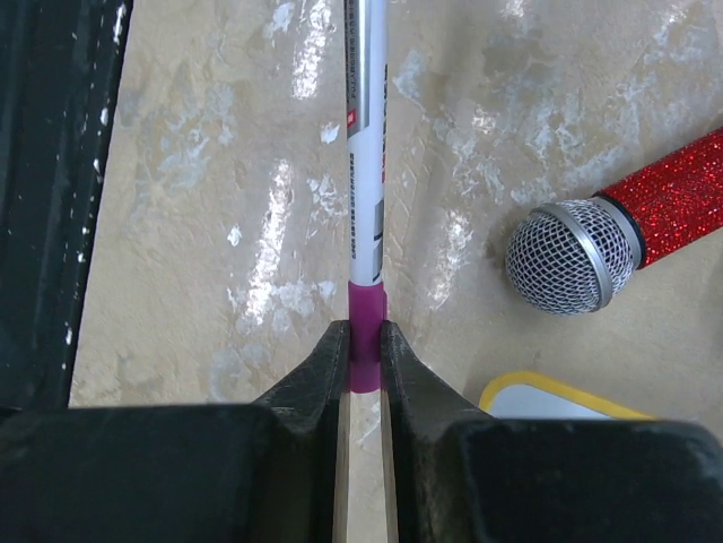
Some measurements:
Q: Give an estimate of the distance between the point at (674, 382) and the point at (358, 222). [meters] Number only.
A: 0.203
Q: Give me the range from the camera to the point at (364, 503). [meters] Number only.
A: 0.239
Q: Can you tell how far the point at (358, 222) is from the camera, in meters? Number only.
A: 0.123
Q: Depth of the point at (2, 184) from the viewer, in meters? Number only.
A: 0.219
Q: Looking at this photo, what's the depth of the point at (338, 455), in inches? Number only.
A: 2.9
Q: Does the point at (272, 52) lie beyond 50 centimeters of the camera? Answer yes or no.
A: no
